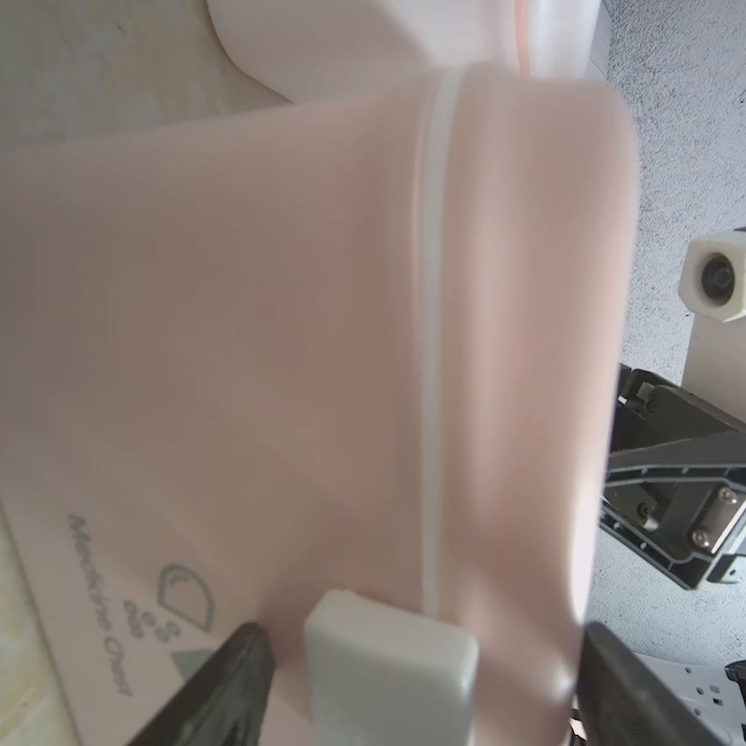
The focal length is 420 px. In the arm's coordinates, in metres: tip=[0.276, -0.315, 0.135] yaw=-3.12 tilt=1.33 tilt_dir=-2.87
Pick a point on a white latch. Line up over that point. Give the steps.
White latch: at (393, 658)
Spot straight below the gripper: (40, 555)
Error right in the picture ≈ -0.023 m (measured parallel to the ground, though from here the point appears right of the landing spot)
Error up in the picture ≈ 0.014 m (measured parallel to the ground, though from here the point appears below the landing spot)
Picture right, in the arm's axes = (cos(yaw), sin(yaw)) = (cos(-3.12), sin(-3.12)) = (-1.000, -0.022)
Picture up, in the arm's axes = (-sin(yaw), cos(yaw)) = (0.022, -1.000)
Move = error right × picture right + error up × picture up = -0.023 × (-1.000, -0.022) + 0.014 × (0.022, -1.000) = (0.023, -0.013) m
New position = tip + move = (0.276, -0.315) + (0.023, -0.013) = (0.299, -0.328) m
Length of the move = √(0.023² + (-0.013)²) = 0.026 m
Lined up already (within 0.02 m)? 0.026 ≥ 0.02, so no
